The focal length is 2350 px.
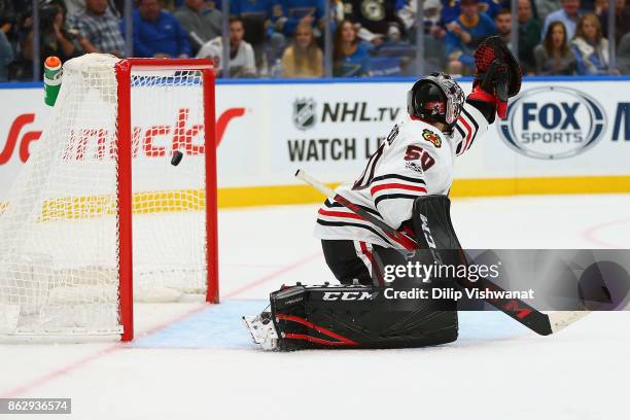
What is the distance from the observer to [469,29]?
19234 mm

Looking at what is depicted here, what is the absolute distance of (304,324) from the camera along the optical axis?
771 cm

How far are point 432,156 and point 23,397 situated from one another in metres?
1.80

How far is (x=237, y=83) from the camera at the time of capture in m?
16.6

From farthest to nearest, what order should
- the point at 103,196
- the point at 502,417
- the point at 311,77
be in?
1. the point at 311,77
2. the point at 103,196
3. the point at 502,417

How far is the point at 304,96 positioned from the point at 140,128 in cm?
603

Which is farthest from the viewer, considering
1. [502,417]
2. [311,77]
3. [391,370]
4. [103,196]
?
[311,77]

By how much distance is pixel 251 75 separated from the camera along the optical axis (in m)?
17.8

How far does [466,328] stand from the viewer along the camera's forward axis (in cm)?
855

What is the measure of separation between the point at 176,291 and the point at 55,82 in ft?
5.44

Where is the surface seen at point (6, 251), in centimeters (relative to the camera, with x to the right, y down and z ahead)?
(-110, 15, 839)

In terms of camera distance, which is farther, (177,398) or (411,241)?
(411,241)

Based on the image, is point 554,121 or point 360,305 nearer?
point 360,305

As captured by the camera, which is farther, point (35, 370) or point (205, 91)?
point (205, 91)

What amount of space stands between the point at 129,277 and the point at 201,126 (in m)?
6.01

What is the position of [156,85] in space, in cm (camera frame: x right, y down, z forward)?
(-72, -57, 1071)

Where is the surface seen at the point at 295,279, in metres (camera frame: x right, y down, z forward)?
(-0.09, 0.32, 10.86)

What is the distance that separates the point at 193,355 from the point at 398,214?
0.82 m

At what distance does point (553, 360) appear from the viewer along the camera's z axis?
745cm

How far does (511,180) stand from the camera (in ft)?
59.1

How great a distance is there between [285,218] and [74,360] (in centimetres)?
795

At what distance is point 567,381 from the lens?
22.6 feet

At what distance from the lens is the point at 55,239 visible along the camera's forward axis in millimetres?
8750
